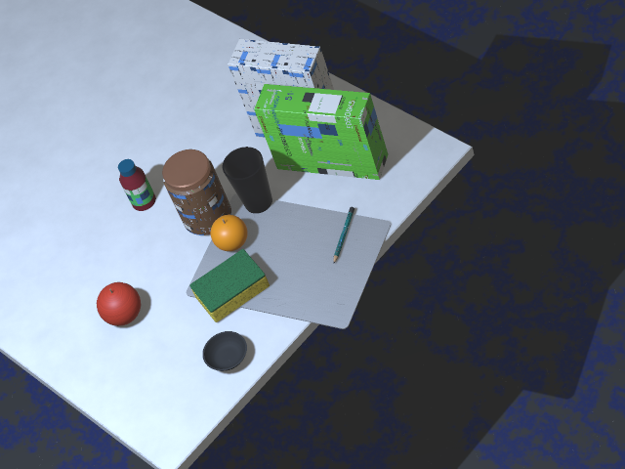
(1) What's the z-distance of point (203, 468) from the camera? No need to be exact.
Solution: 3.3 m
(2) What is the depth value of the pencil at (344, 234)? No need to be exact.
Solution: 2.7 m
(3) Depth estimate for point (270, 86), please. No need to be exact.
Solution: 2.7 m
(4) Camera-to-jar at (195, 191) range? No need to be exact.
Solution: 2.7 m
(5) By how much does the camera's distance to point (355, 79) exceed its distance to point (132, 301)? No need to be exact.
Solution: 1.2 m
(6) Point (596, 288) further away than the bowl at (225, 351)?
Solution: Yes
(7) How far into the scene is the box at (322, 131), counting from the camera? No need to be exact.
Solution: 2.7 m
